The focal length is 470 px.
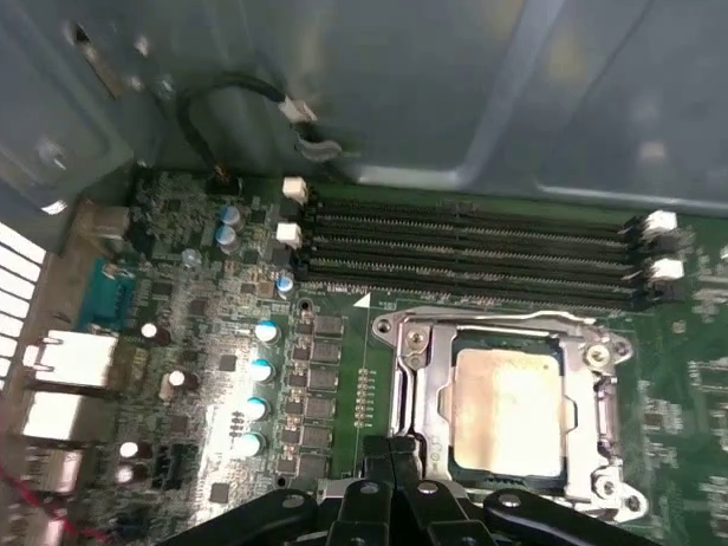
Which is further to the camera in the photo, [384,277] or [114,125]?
[384,277]

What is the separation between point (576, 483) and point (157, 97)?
197 millimetres

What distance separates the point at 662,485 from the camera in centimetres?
16.9

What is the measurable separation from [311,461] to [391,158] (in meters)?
0.123

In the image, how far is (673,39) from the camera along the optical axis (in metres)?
0.126

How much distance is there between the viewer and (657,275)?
18.0 cm

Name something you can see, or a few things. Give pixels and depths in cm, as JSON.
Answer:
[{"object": "cpu cover", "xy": [586, 403], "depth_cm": 17.2}, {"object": "green motherboard", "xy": [194, 330], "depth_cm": 18.4}]

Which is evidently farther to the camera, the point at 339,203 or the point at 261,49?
the point at 339,203

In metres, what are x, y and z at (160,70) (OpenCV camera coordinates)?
(-0.066, -0.066, 0.151)

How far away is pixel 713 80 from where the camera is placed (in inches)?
5.43

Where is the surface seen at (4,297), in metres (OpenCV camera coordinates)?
(-0.108, 0.007, 0.138)

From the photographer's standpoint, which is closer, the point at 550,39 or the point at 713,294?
the point at 550,39

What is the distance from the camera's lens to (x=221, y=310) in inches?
7.35

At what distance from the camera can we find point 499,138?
0.174 m

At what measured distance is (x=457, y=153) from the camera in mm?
188

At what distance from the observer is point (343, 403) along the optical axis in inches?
6.92

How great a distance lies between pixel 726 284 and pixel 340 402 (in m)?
0.167

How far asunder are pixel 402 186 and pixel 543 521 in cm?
14.5
